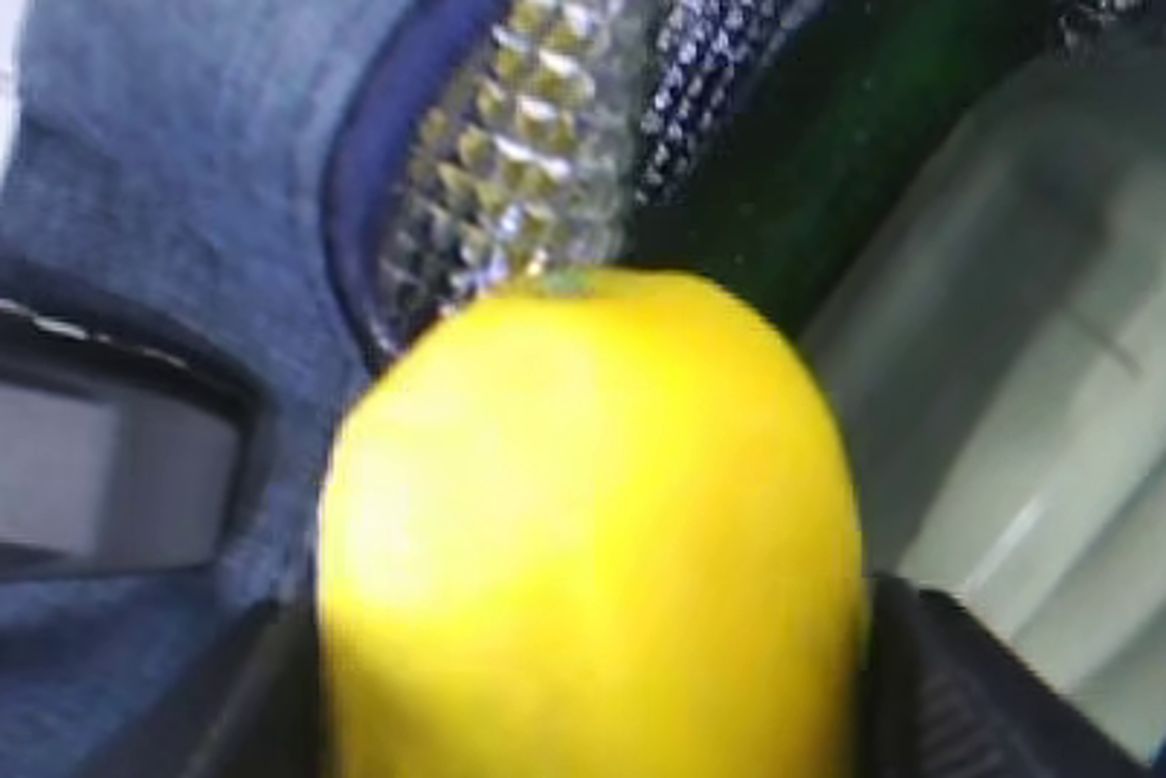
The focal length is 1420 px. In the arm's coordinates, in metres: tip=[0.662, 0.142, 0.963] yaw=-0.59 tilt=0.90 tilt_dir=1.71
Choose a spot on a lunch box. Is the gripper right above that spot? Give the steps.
Lunch box: at (1089, 442)
Going straight down, the gripper lands at: (587, 684)
Error right in the image ≈ 0.020 m
Error up in the image ≈ 0.026 m
Image right, in the arm's axes = (cos(yaw), sin(yaw)) = (cos(-0.59), sin(-0.59)) = (0.831, -0.556)
Image up, in the arm's axes = (-sin(yaw), cos(yaw)) = (0.556, 0.831)
Move = error right * image right + error up * image up = 0.020 * (0.831, -0.556) + 0.026 * (0.556, 0.831) = (0.031, 0.010) m
New position = tip + move = (0.662, 0.142) + (0.031, 0.010) = (0.693, 0.152) m
Distance to move = sqrt(0.031^2 + 0.010^2) = 0.033 m
Lined up (within 0.02 m)? 0.033 >= 0.02, so no
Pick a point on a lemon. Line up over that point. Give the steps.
Lemon: at (590, 683)
Going straight down, the gripper lands at: (587, 684)
Error right in the image ≈ 0.013 m
Error up in the image ≈ 0.000 m
Image right, in the arm's axes = (cos(yaw), sin(yaw)) = (cos(-0.59), sin(-0.59)) = (0.831, -0.556)
Image up, in the arm's axes = (-sin(yaw), cos(yaw)) = (0.556, 0.831)
Move = error right * image right + error up * image up = 0.013 * (0.831, -0.556) + 0.000 * (0.556, 0.831) = (0.011, -0.007) m
New position = tip + move = (0.662, 0.142) + (0.011, -0.007) = (0.673, 0.135) m
Distance to move = sqrt(0.011^2 + (-0.007)^2) = 0.013 m
Already lined up (within 0.02 m)? 0.013 < 0.02, so yes
